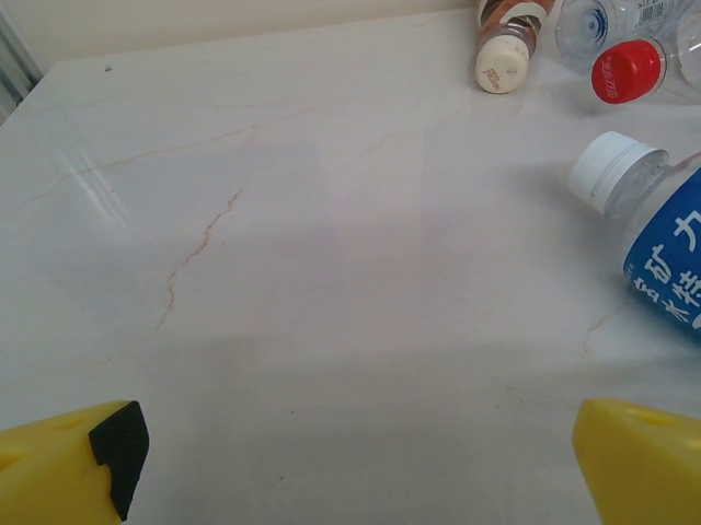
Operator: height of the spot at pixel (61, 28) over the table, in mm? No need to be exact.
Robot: 23
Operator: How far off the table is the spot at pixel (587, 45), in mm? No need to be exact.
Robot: 19
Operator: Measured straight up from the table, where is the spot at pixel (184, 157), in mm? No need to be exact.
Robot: 0
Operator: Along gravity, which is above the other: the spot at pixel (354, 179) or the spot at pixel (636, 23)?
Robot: spot at pixel (636, 23)
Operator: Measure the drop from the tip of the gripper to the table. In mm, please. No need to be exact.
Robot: 63
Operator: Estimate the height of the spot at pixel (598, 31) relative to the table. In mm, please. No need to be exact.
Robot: 29
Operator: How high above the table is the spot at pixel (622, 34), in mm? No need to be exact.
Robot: 32
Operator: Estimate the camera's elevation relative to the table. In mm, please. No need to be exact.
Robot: 157
